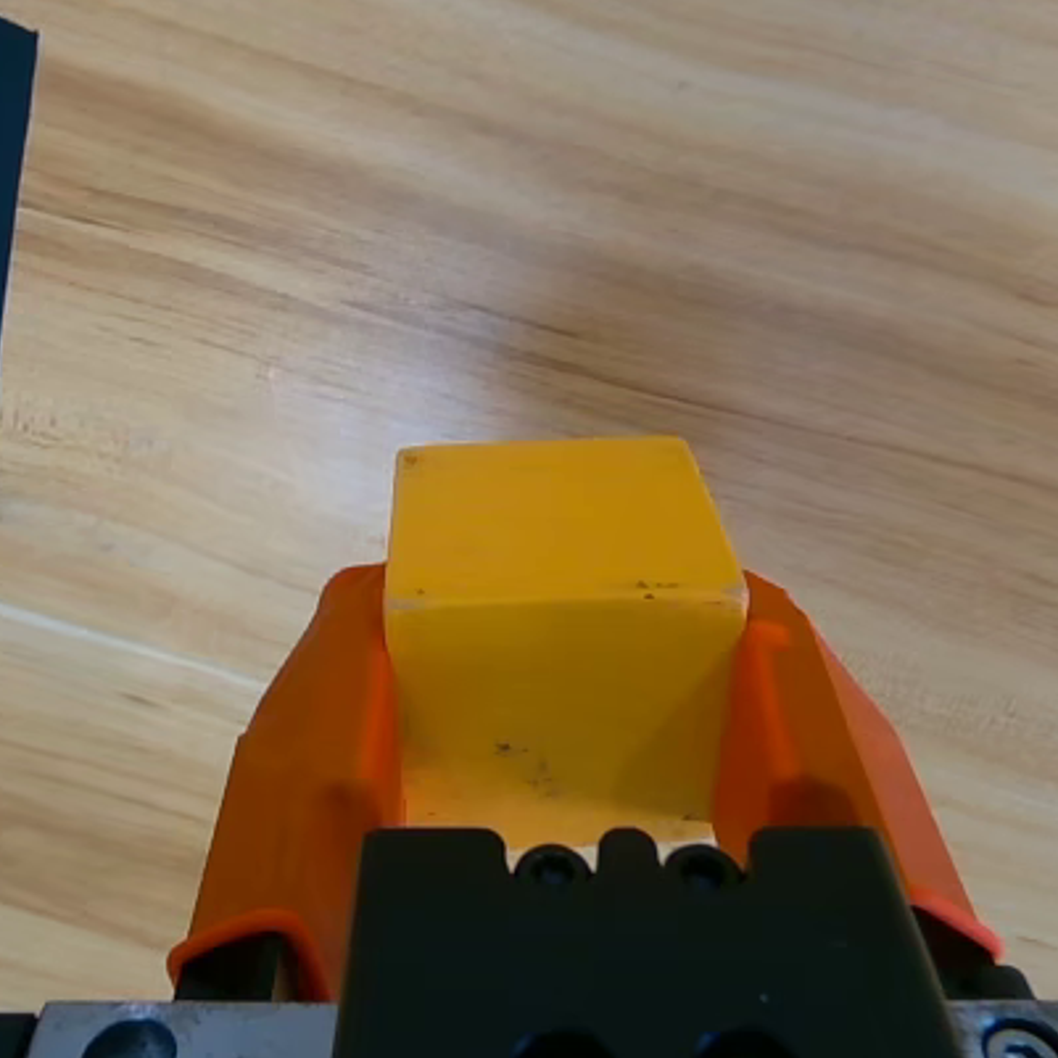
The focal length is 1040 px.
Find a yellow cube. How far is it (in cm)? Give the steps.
Location: (565, 579)
Edges: (392, 649), (740, 635)
Apparent size = sqrt((740 - 392)^2 + (649 - 635)^2) = 348 px
True size: about 4.1 cm
Distance = focal length * true size / apparent size = 1040 * 4.1 / 348 = 12.3 cm
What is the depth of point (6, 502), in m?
0.24
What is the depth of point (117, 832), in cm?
27.4
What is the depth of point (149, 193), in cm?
21.8
